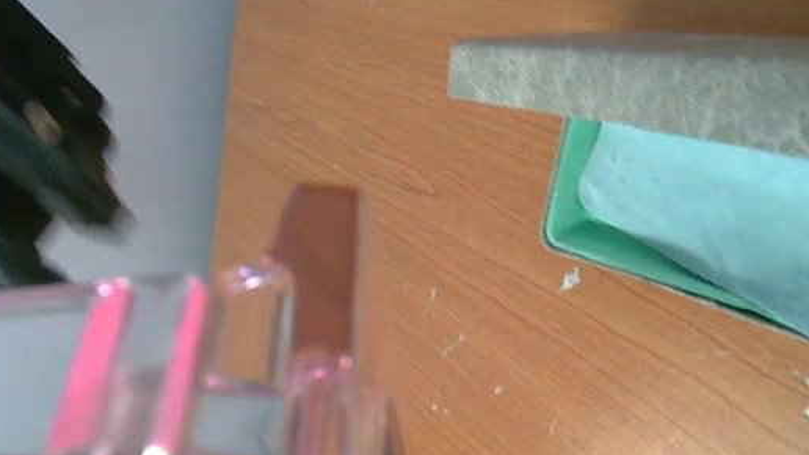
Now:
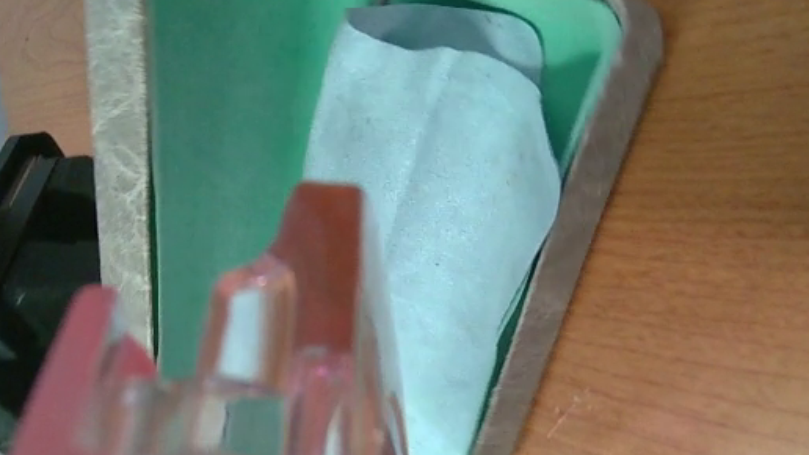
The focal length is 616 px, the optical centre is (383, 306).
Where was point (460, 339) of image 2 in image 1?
out of view
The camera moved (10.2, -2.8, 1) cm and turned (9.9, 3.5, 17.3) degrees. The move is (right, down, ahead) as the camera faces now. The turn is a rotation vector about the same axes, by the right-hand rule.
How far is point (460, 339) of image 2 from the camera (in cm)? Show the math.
In image 1: out of view, so can't triangulate
Depth by eye ≈ 12.8 cm
